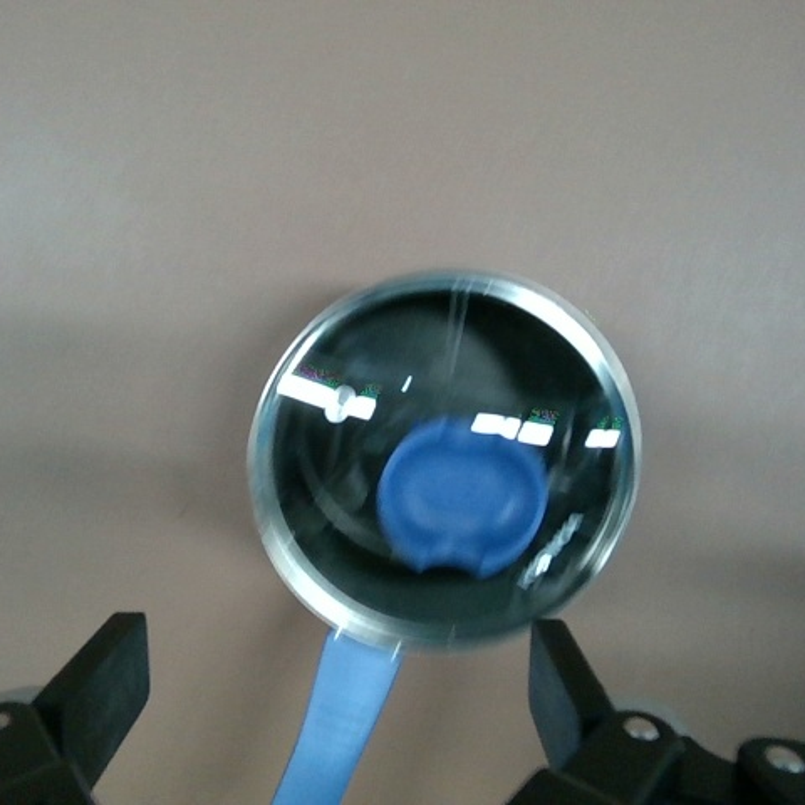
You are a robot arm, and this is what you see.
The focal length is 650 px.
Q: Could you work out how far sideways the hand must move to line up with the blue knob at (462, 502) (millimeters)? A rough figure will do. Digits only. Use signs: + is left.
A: -40
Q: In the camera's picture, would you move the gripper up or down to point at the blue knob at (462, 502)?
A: up
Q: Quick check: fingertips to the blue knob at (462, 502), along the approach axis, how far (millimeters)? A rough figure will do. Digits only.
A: 77
